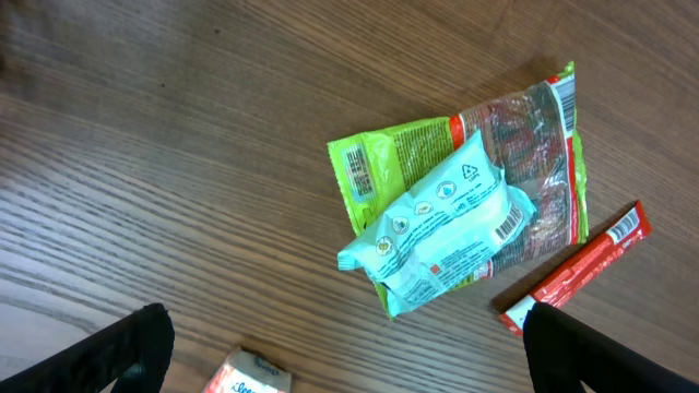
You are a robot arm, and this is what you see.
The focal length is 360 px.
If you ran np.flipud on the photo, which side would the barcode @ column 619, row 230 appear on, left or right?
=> Right
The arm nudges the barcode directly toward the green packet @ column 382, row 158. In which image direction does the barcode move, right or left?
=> Left
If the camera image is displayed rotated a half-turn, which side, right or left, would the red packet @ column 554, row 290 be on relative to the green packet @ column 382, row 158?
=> Left
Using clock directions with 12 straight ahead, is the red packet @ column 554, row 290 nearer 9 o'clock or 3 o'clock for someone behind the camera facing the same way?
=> 3 o'clock
